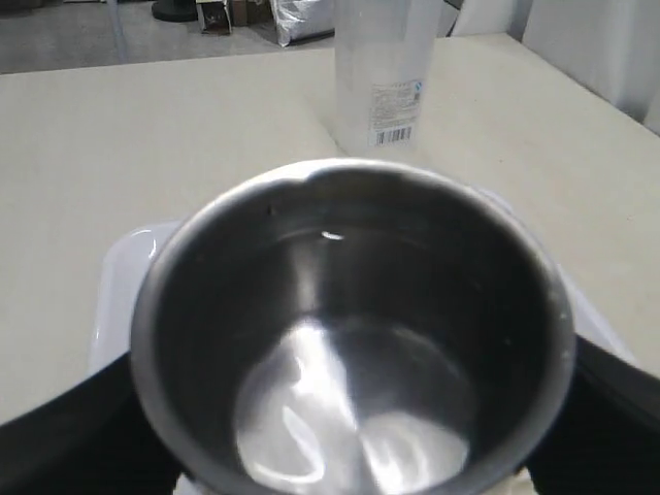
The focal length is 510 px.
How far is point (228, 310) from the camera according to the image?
109 millimetres

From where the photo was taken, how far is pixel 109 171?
391mm

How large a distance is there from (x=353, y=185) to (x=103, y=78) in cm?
48.8

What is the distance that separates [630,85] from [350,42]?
0.971 ft

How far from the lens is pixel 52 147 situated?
41.4cm

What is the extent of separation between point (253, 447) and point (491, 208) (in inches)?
2.68

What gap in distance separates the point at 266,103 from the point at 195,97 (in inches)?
2.73

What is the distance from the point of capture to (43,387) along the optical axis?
250 mm

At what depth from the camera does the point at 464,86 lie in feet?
1.759

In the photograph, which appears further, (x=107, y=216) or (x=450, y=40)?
(x=450, y=40)

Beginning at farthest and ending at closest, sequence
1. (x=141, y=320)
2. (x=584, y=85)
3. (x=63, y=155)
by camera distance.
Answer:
(x=584, y=85) → (x=63, y=155) → (x=141, y=320)

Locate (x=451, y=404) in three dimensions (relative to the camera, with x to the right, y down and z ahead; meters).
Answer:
(0.026, 0.038, 0.109)

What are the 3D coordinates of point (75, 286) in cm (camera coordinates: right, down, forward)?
(-14.9, 3.5, 30.1)

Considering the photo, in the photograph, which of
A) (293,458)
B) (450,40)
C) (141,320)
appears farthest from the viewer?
(450,40)

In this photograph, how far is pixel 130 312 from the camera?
0.286m

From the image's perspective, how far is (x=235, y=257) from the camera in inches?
4.19

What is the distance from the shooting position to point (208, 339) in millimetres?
104

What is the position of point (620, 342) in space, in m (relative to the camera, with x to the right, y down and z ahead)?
(0.153, 0.061, 0.269)

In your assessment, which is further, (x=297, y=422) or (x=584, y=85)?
(x=584, y=85)

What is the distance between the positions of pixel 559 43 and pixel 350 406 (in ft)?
1.915

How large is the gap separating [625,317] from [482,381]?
24.0 centimetres

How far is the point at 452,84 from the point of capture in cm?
54.0

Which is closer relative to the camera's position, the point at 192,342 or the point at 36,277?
the point at 192,342
